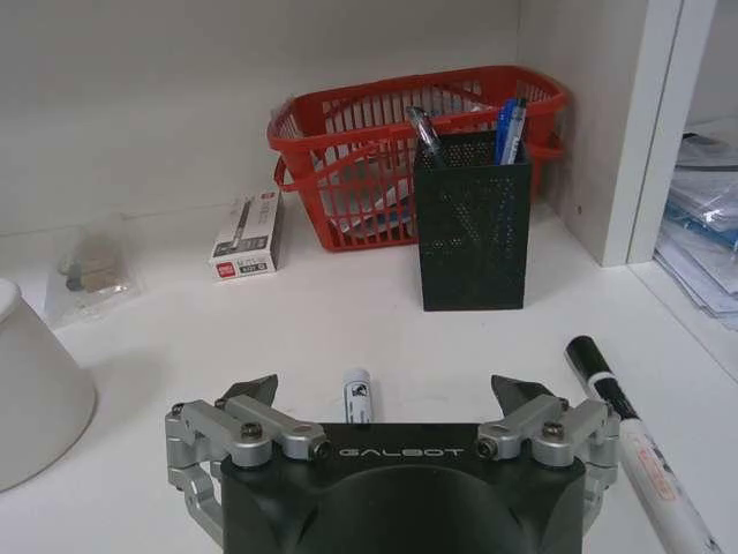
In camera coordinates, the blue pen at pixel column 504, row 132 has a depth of 30.7 centimeters.
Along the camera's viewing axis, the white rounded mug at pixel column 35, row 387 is 25.6 centimeters out.
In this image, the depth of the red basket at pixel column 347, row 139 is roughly 34.5 centimeters.
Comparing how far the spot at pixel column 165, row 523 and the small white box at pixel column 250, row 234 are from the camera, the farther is the small white box at pixel column 250, row 234.
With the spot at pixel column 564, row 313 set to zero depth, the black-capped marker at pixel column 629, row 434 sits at -9.3 centimeters.
